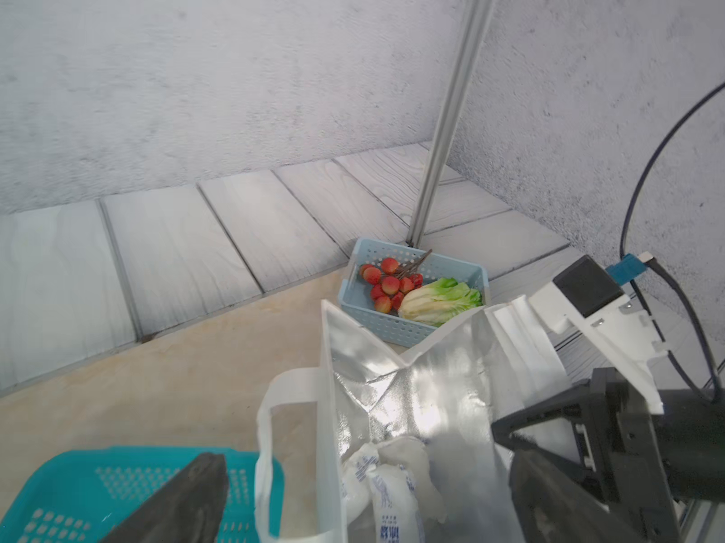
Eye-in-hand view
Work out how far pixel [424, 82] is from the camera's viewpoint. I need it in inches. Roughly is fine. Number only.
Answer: 38
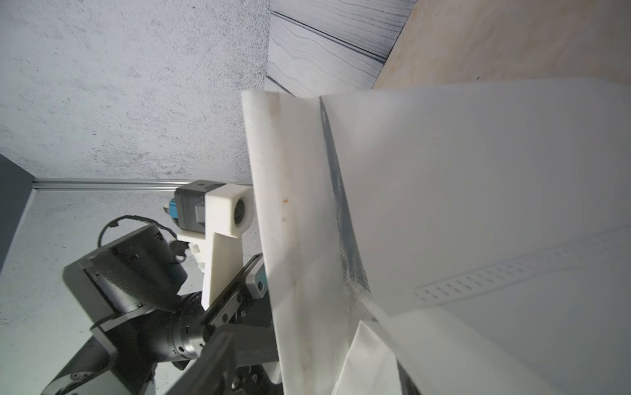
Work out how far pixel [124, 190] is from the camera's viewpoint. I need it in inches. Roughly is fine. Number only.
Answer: 30
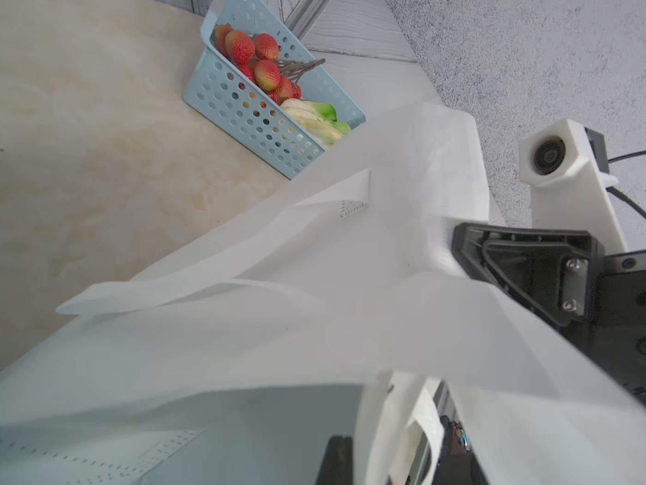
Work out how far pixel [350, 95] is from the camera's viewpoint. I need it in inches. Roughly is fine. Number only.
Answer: 25
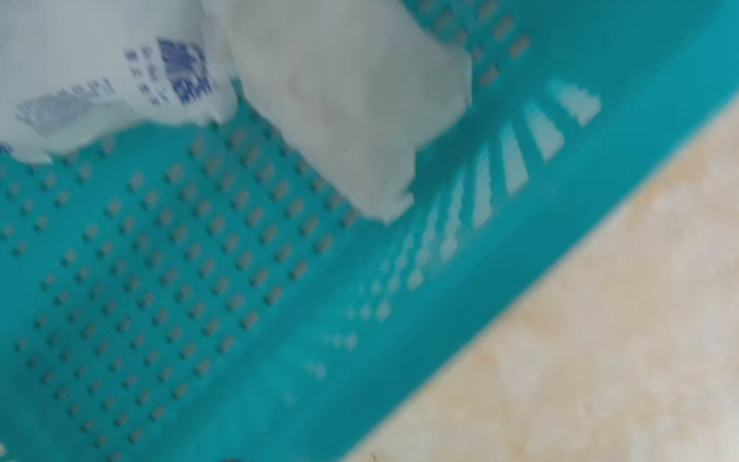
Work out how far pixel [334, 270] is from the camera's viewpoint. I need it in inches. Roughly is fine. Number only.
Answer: 9
